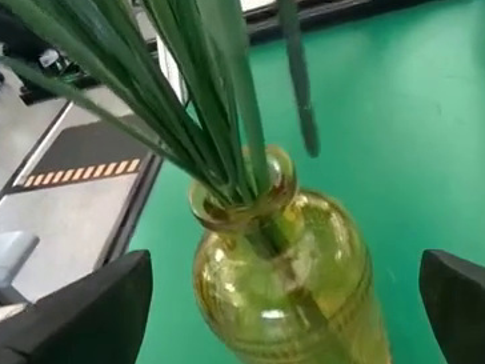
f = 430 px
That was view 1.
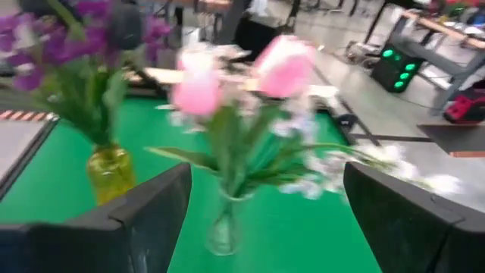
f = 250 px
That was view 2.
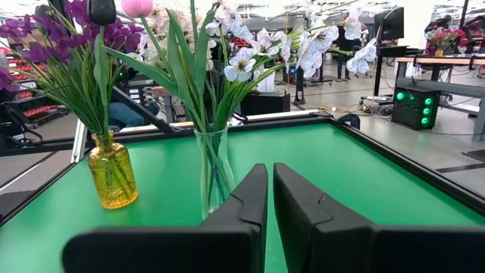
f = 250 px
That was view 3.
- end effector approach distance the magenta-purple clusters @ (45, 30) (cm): 27.9
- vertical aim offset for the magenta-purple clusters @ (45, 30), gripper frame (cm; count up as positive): 7.2
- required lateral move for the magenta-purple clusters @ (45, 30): left
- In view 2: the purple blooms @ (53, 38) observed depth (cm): 24.3
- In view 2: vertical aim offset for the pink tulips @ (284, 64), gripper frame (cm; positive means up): 4.1
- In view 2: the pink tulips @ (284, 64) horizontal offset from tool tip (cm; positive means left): -2.1
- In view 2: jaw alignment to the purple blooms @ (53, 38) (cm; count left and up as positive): 19.9, 6.0
